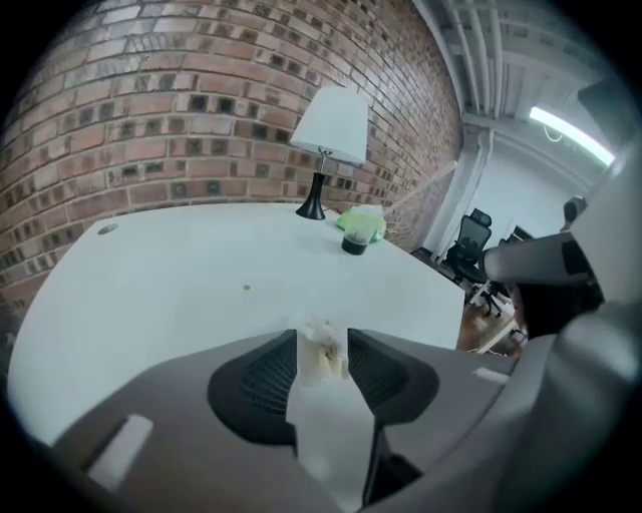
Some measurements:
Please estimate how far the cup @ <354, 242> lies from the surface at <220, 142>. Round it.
18 inches.

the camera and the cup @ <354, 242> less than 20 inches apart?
Yep.

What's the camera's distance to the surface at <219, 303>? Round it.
6 inches.

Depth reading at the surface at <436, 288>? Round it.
11 inches.

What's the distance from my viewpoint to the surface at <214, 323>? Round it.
5 inches.

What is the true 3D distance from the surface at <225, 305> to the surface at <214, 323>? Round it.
1 inch.

